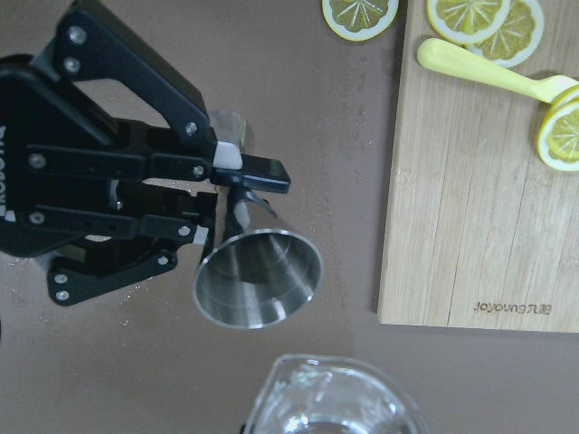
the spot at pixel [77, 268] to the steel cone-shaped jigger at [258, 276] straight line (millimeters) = 88
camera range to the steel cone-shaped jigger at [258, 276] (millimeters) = 182
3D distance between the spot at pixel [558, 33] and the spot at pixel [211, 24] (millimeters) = 268
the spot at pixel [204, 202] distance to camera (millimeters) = 210
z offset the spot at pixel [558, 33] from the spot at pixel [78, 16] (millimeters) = 174
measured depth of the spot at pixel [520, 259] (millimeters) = 370
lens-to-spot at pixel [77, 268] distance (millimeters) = 197
